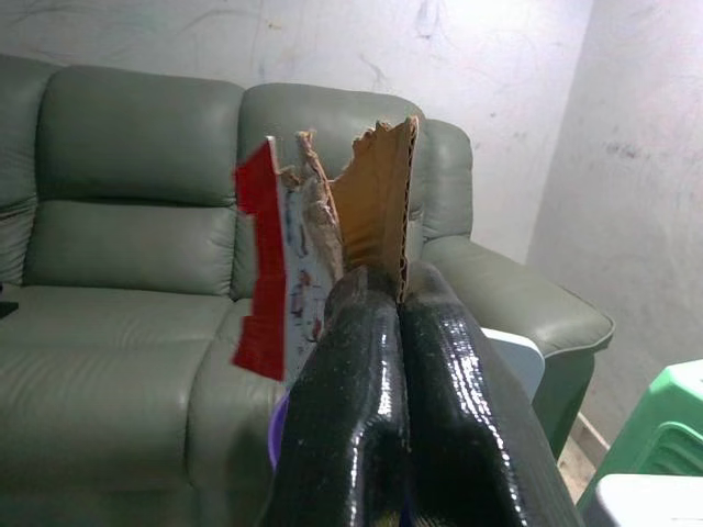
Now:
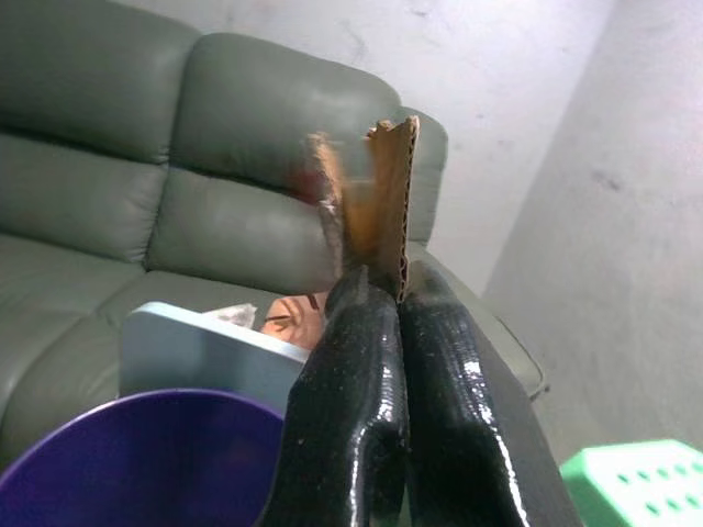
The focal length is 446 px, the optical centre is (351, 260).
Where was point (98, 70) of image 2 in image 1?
[169, 135]
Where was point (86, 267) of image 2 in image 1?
[188, 304]
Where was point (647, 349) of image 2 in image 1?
[693, 289]
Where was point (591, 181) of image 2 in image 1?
[607, 154]
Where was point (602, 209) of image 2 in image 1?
[623, 176]
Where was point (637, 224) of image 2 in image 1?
[659, 183]
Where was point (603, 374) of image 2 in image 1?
[657, 320]
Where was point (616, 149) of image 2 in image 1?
[625, 122]
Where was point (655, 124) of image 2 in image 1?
[656, 94]
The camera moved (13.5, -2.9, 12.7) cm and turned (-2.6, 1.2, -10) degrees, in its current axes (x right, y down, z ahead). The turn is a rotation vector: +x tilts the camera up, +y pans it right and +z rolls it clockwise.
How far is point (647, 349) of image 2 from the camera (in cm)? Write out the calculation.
In image 1: (693, 289)
Lens distortion: small
Without the rotation = (693, 289) rotated by (2.6, -1.2, 10) degrees = (669, 325)
Parallax in y = 325 - 349 = -24 px
Pixels from centre = 325 - 260 = 65 px
Depth = (focal length · move down - pixels from centre · move ahead) / parallax = (446 · (-2.9) - 65 · 12.7) / (-24) = (-1293.4 - 825.5) / (-24) = -2118.9 / (-24) = 88.3 cm
